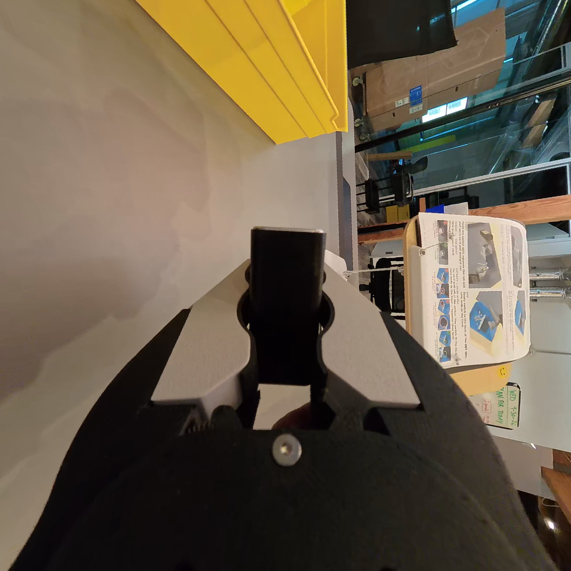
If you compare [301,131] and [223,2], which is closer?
[223,2]

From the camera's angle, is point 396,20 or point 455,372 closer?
point 455,372

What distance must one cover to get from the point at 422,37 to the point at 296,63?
1.111 m

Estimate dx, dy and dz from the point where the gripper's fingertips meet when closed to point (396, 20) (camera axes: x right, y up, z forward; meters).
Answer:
(0.435, 1.029, 0.790)

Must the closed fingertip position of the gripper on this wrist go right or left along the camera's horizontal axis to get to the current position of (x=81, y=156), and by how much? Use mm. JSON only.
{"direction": "left", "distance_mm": 130}

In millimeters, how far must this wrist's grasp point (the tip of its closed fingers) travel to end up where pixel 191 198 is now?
129

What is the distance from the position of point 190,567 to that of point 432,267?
489mm

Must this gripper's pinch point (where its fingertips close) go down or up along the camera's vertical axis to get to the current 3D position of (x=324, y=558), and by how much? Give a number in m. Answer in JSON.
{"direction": "down", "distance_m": 0.057}

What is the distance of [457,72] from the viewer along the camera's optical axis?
108.87 inches

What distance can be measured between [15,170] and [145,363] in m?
0.143

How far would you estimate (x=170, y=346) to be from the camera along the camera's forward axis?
7.7 cm

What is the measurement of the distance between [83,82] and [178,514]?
0.233 meters

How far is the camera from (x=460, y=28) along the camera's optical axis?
2769mm

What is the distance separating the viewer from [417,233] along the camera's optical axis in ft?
1.416

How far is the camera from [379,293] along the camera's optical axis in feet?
6.856

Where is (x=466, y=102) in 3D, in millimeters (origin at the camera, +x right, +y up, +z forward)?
(2598, 2636, 3445)

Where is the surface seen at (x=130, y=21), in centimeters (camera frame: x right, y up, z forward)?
(-11.7, 19.8, 18.0)

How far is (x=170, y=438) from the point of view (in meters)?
0.055

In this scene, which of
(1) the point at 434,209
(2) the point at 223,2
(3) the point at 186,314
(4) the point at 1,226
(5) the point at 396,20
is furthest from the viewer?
(1) the point at 434,209

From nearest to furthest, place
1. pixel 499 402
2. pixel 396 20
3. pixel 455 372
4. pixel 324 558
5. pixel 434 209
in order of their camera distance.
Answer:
pixel 324 558, pixel 455 372, pixel 396 20, pixel 499 402, pixel 434 209

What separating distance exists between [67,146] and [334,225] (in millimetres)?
487

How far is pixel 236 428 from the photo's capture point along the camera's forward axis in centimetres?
5.6

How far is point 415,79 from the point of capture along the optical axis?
2975mm

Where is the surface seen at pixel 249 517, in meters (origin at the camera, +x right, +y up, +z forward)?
(-0.006, -0.040, 0.041)

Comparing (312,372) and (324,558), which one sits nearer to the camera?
(324,558)

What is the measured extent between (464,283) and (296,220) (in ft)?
1.113

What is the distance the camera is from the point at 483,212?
7.447 ft
